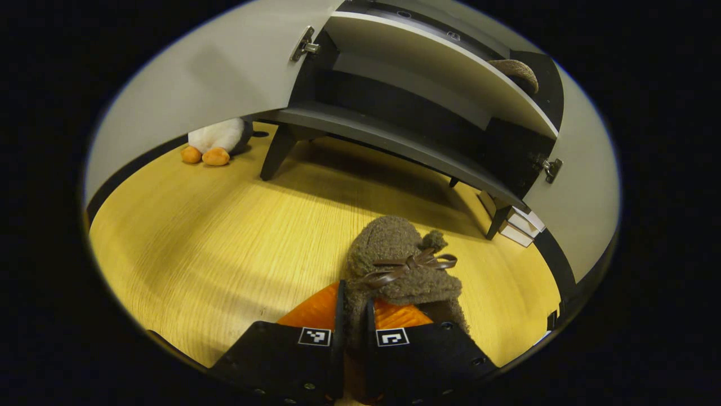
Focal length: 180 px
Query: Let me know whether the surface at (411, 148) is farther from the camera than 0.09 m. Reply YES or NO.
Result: YES
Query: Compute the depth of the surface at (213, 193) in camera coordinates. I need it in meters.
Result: 0.185 m, roughly.
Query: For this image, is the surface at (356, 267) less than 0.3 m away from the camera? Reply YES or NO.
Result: YES
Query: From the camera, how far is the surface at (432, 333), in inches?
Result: The depth is 2.2 in.
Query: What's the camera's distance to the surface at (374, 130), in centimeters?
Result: Approximately 20.1 cm.
